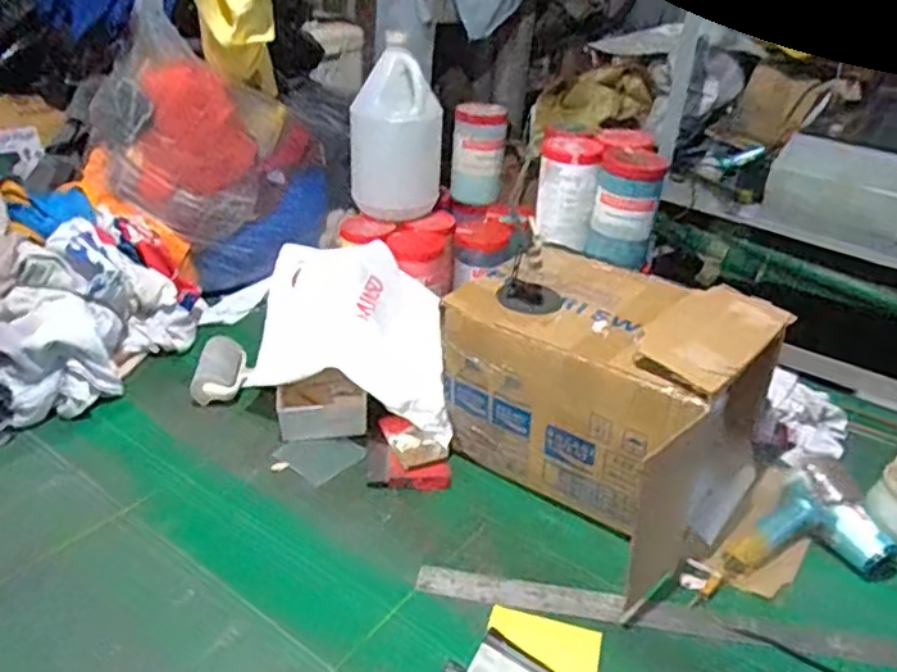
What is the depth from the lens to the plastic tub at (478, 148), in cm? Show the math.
Opposite edges: (481, 102), (472, 206)
Real size parallel to the image plane ≈ 19.1 cm
Size in pixels = sqrt((481 - 472)^2 + (206 - 102)^2) = 104 px
Focal length ≈ 730 px
Distance from the camera = focal length * real size / size in pixels = 730 * 19.1 / 104 = 134.1 cm
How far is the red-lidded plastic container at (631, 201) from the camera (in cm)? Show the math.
Opposite edges: (638, 149), (611, 264)
Real size parallel to the image plane ≈ 18.2 cm
Size in pixels = sqrt((638 - 611)^2 + (264 - 149)^2) = 118 px
Distance from the camera = focal length * real size / size in pixels = 730 * 18.2 / 118 = 112.6 cm
